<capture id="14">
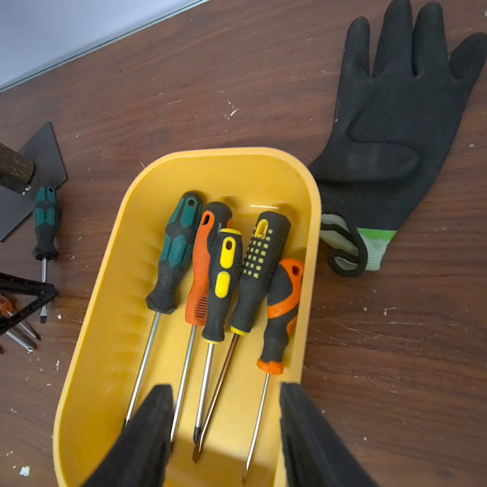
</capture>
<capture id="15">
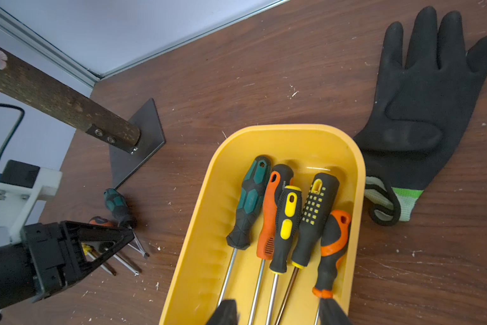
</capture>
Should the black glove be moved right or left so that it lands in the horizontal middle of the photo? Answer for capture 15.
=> Left.
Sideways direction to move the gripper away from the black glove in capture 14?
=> Left.
